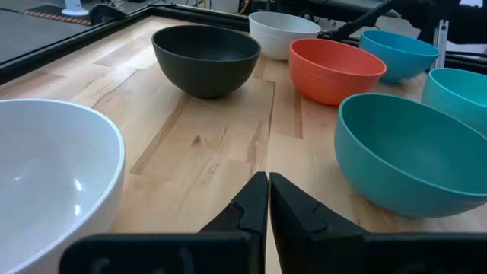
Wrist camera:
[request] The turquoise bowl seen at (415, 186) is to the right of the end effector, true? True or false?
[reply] True
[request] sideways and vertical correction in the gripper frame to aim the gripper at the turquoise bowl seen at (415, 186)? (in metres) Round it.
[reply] right 0.12 and down 0.04
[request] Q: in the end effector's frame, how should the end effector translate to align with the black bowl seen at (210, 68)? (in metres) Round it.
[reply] left 0.05 and up 0.03
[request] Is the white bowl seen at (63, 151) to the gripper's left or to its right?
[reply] left
